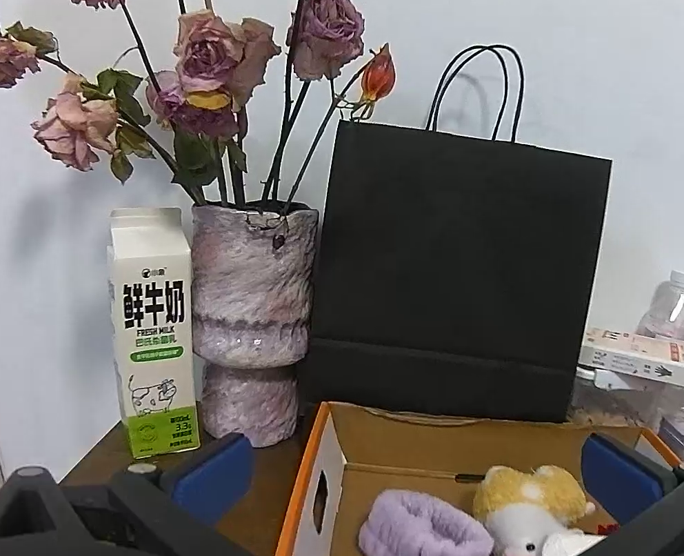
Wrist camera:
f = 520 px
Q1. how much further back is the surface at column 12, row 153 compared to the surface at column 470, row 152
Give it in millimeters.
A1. around 165mm

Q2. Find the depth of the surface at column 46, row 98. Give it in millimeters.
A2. around 578mm

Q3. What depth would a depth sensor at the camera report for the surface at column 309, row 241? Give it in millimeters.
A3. around 480mm

